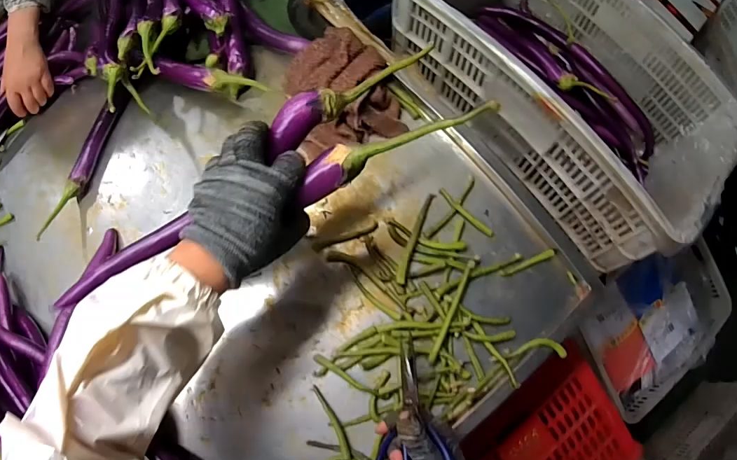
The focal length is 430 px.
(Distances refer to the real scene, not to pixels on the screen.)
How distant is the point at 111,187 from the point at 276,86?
0.880ft

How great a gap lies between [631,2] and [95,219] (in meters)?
0.993

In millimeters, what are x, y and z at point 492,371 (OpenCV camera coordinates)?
(145, 157, 459)

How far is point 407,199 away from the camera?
1.696ft

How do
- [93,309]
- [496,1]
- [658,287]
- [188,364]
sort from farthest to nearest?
[658,287], [496,1], [188,364], [93,309]

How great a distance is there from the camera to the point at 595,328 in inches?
40.05

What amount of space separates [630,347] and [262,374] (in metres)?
1.022

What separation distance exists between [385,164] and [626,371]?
944 millimetres

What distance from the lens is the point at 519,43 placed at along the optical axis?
31.76 inches

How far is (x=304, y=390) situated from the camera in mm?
449

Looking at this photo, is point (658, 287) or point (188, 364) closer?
point (188, 364)

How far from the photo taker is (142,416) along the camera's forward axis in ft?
0.868

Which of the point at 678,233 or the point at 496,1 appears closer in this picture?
the point at 678,233

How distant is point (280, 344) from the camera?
18.41 inches

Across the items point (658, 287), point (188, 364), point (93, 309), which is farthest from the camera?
point (658, 287)

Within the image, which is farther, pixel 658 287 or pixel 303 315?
pixel 658 287

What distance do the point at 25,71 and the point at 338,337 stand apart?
62.1cm

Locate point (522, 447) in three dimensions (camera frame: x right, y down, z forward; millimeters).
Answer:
(282, 369, 652)

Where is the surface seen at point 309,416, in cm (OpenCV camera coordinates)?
(-6.3, 20.6, 44.2)

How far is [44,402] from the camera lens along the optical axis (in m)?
0.233

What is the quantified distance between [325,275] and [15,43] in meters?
0.607

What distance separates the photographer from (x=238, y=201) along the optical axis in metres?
0.310

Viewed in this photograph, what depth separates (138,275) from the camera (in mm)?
291
